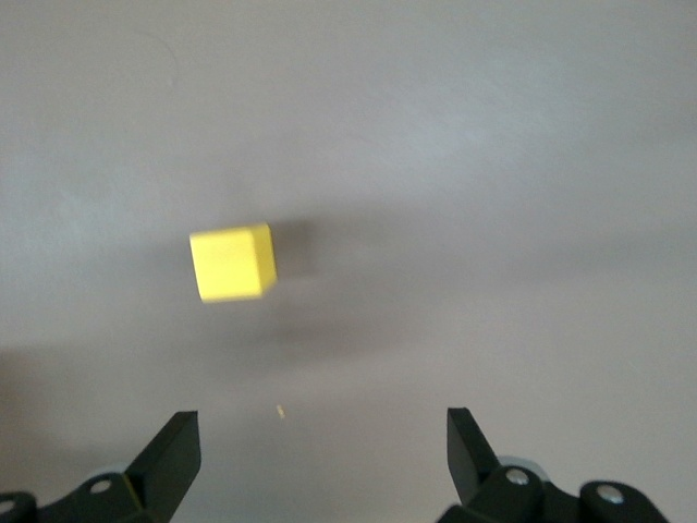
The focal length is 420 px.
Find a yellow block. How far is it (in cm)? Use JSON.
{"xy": [233, 258], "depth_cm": 32.1}
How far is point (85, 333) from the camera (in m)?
0.405
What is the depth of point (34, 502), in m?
0.101
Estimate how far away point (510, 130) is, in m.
0.337
